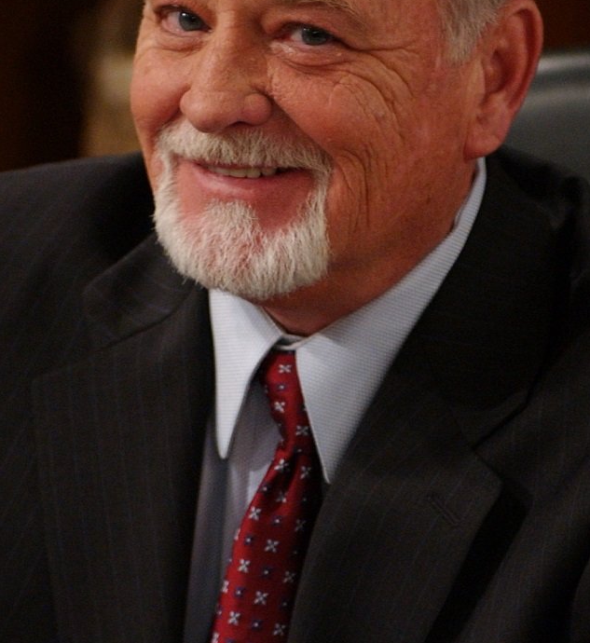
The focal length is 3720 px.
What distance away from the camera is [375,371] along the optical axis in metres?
2.84

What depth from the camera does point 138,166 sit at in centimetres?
318

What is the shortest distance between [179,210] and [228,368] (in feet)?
0.59

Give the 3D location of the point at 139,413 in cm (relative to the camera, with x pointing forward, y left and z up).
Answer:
(291, 12, -7)

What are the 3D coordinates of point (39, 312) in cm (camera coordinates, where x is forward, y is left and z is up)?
(306, 21, 1)

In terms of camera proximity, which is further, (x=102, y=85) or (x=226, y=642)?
(x=102, y=85)

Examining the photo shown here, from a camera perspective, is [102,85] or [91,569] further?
[102,85]

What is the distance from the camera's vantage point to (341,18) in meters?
2.65

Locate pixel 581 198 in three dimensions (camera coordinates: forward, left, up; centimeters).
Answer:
(299, -23, 10)

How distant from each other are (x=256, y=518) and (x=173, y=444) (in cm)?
13

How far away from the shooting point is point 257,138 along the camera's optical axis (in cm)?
269

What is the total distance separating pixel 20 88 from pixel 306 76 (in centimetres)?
276

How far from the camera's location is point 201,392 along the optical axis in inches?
114

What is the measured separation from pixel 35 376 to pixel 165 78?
0.35 meters

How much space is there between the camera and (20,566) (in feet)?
9.64

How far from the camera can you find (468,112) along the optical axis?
2817 millimetres

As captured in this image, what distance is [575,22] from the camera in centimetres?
456

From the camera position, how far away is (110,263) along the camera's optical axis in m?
3.11

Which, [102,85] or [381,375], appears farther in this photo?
[102,85]

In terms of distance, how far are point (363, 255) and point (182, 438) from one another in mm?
217

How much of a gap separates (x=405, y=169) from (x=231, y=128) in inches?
5.7
